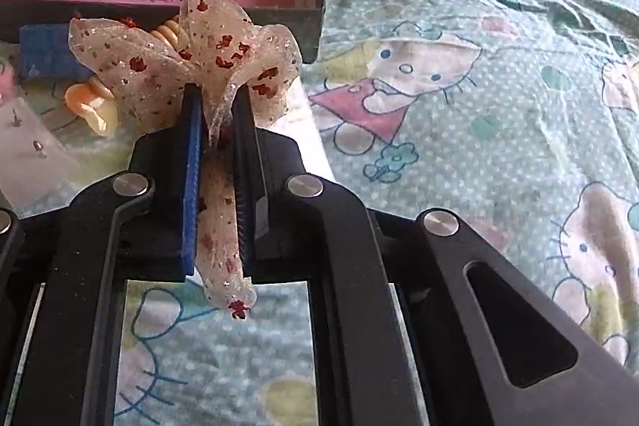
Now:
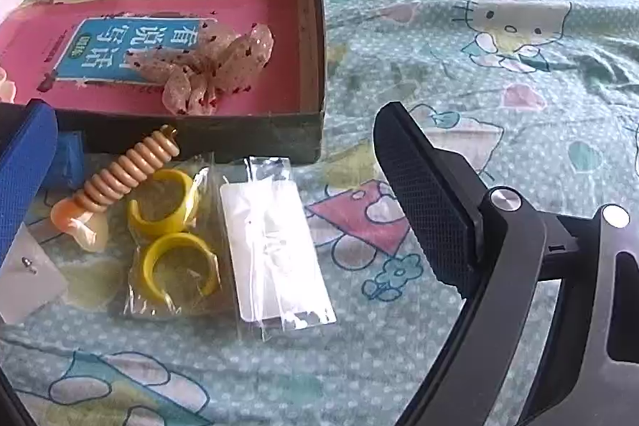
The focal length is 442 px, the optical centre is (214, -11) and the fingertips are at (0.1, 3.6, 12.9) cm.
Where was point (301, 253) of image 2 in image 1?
[306, 134]
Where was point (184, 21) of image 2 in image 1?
out of view
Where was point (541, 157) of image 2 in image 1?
[517, 73]
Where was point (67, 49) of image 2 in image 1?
out of view
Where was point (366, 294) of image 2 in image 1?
[368, 176]
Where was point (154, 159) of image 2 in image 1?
[165, 46]
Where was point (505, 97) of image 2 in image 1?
[482, 23]
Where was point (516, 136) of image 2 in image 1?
[494, 54]
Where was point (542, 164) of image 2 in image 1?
[518, 78]
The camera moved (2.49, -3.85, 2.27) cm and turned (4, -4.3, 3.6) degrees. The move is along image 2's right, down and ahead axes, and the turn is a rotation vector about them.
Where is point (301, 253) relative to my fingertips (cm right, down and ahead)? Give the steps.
Match in image 1: (306, 134)
Lens distortion: too large to triangulate
Estimated depth ≈ 16.9 cm
Right of the camera ≈ 3.9 cm
Down from the camera ≈ 11.8 cm
From the fingertips = (right, down, depth) - fingertips = (3.9, 11.8, 16.9) - (0.1, 3.6, 12.9) = (3.8, 8.2, 4.0) cm
If I closed now, would that point be between the fingertips? no
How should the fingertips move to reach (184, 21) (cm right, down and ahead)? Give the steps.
Match in image 1: out of view, so can't triangulate
Estimated depth ≈ 36.9 cm
Right of the camera = (x - centre x) · depth / focal length = (184 - 214) · 36.9 / 442 = -2.5 cm
Down from the camera = (y - centre y) · depth / focal length = (21 - (-11)) · 36.9 / 442 = 2.7 cm
From the fingertips = (right, down, depth) - fingertips = (-2.5, 2.7, 36.9) - (0.1, 3.6, 12.9) = (-2.6, -0.9, 24.0) cm
If I closed now, would that point be between the fingertips? no
